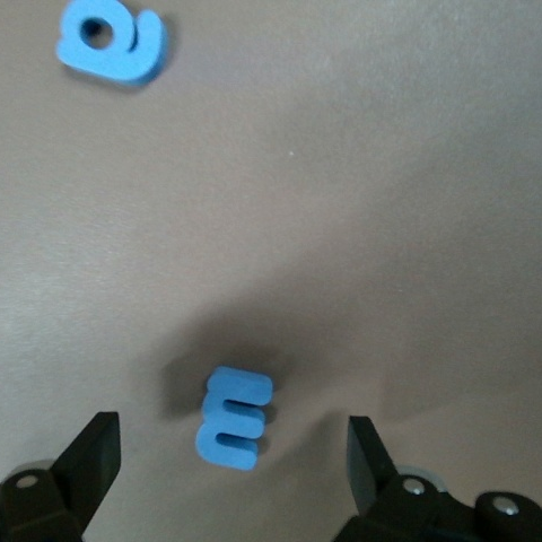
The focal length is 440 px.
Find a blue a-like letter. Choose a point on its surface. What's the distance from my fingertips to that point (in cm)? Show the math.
Where the fingertips would meet: at (233, 441), depth ≈ 16.4 cm
Blue a-like letter: at (111, 42), depth ≈ 14.7 cm
Forward = object depth − fingertip depth = 14.7 − 16.4 = -1.7 cm
Right of the fingertips ≈ -4.0 cm
Down from the fingertips ≈ -14.1 cm
Distance = √(forward² + right² + down²) = √((-1.7)² + (-4.0)² + (-14.1)²) = 14.8 cm
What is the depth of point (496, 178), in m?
0.148
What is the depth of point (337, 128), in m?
0.148
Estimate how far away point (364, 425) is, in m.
0.142
